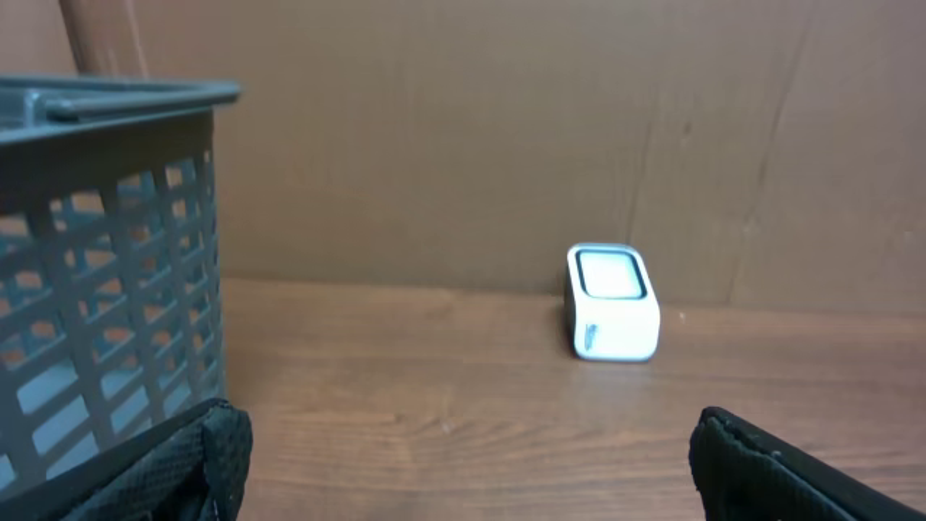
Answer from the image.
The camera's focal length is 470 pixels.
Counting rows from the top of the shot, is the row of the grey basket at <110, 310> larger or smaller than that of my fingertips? smaller
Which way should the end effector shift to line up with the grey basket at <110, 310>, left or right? left
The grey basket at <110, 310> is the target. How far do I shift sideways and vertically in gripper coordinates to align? 175 mm to the left, 51 mm down
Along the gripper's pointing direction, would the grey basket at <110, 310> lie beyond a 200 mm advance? no
